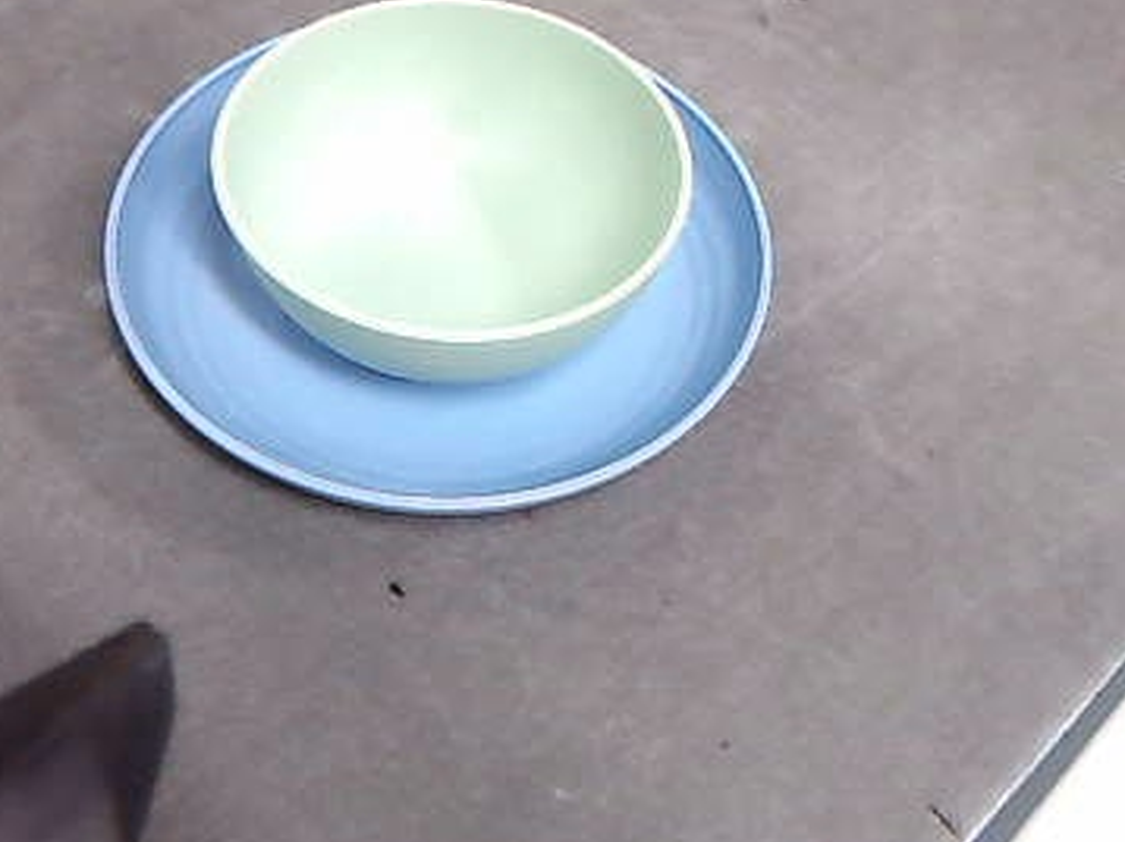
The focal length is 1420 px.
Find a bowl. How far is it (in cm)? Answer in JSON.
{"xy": [447, 171], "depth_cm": 46.7}
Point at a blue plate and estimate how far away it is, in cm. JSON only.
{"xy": [350, 435], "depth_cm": 41.2}
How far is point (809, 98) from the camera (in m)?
0.53
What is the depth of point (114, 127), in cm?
47.8
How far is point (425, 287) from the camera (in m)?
0.45
